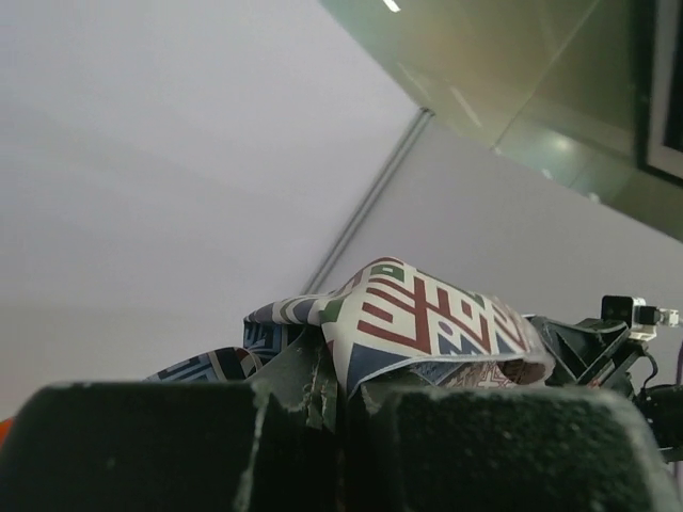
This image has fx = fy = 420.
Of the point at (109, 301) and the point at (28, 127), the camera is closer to the point at (28, 127).
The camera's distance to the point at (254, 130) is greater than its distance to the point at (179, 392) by 73.3 cm.
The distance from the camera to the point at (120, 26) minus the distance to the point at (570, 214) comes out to -31.1 cm.
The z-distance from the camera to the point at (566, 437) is 3.1 cm.
